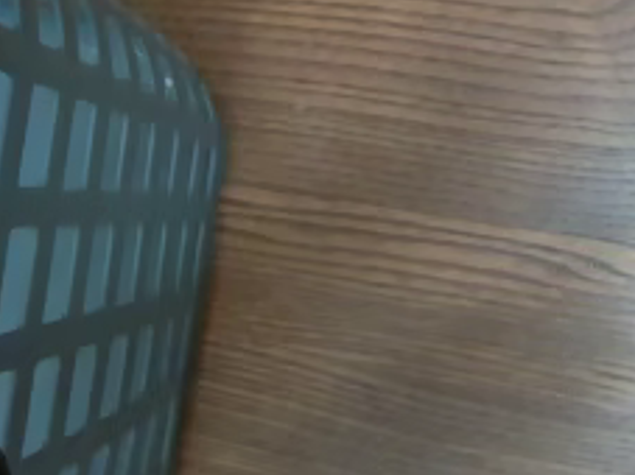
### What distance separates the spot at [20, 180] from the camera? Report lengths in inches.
9.0 in

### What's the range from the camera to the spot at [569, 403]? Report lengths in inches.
15.2 in

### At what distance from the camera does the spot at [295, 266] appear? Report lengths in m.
0.419 m

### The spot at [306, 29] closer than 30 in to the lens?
yep

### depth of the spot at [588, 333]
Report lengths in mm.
382 mm

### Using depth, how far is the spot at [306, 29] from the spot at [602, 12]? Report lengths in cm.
13.4 cm

